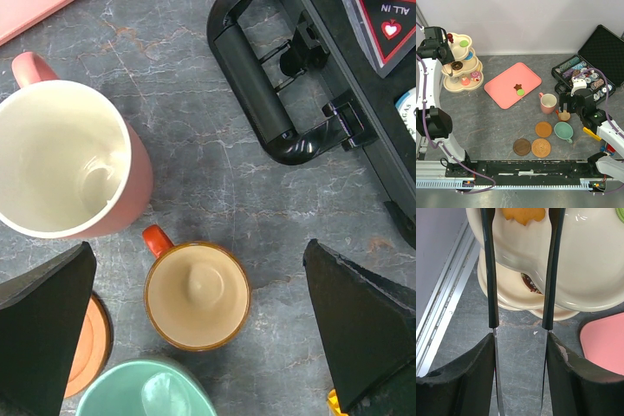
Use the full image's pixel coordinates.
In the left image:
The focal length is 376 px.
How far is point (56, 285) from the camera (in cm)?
11.0
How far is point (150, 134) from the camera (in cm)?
29.3
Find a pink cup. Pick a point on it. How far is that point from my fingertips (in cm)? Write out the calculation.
Where the fingertips would meet: at (198, 251), depth ≈ 15.0 cm
Pink cup: at (59, 160), depth ≈ 25.0 cm
Ahead = object depth − fingertip depth = 25.0 − 15.0 = 10.0 cm
Right of the fingertips ≈ -9.4 cm
Down from the fingertips ≈ -4.9 cm
Straight-line distance = √(ahead² + right² + down²) = √(10.0² + (-9.4)² + (-4.9)²) = 14.6 cm
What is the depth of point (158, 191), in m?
0.288
